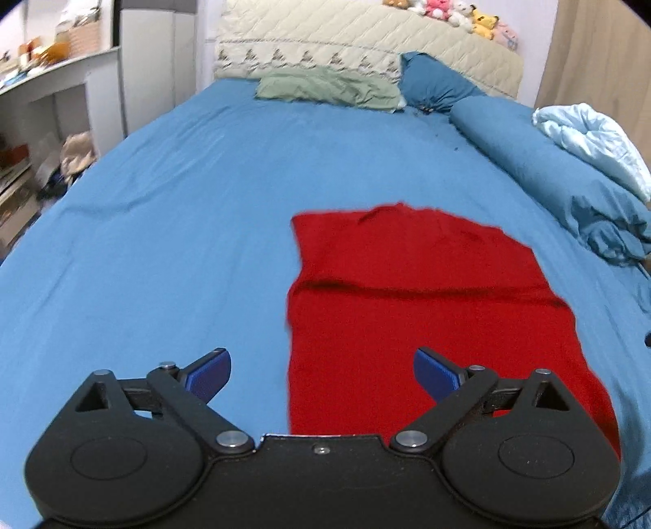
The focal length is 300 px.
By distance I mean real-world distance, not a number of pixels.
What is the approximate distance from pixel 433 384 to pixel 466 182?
70.7 centimetres

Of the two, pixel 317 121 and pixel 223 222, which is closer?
pixel 223 222

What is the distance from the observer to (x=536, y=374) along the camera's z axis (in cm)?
8.1

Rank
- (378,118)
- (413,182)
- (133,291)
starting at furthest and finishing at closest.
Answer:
(378,118)
(413,182)
(133,291)

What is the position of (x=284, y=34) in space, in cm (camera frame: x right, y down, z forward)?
(-20.9, -128.0, 119.0)

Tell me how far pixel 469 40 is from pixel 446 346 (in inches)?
72.54

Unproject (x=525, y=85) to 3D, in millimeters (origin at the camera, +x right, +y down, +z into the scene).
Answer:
(1249, -1185, 1254)

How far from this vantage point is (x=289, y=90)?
106.4 centimetres

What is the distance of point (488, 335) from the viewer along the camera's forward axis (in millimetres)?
320

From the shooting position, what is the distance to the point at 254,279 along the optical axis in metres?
0.361

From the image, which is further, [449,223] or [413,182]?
[413,182]

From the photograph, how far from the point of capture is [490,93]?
135.3 cm

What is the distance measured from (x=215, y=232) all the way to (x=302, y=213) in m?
0.141

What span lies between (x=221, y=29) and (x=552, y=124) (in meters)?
1.632

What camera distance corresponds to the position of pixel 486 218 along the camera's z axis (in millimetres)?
553

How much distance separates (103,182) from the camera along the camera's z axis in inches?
18.38

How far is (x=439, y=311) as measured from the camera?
341 millimetres

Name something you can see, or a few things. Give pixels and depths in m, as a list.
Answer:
- red knit garment (423, 301): 0.353 m
- green pillow (326, 86): 1.085 m
- blue pillow (435, 84): 1.219 m
- rolled blue duvet (570, 179): 0.541 m
- blue bed sheet (163, 244): 0.378 m
